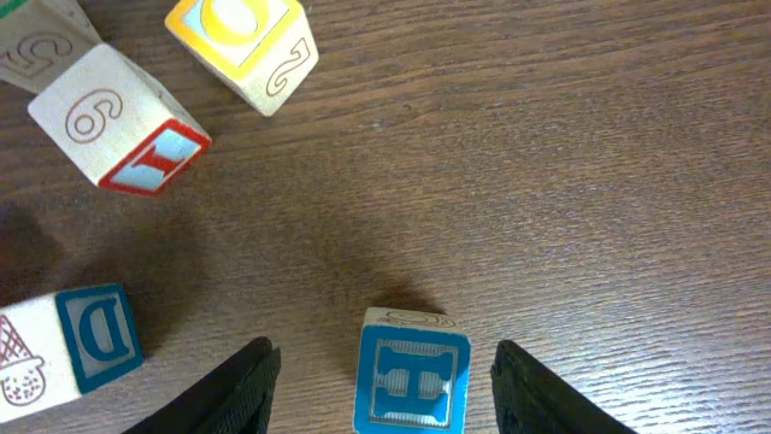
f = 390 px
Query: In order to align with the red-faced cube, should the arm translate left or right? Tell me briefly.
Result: Left, as far as I can tell.
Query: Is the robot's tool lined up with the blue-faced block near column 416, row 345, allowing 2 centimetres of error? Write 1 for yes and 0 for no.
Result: 1
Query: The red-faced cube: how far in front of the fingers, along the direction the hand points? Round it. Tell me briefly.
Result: Roughly 4 centimetres.
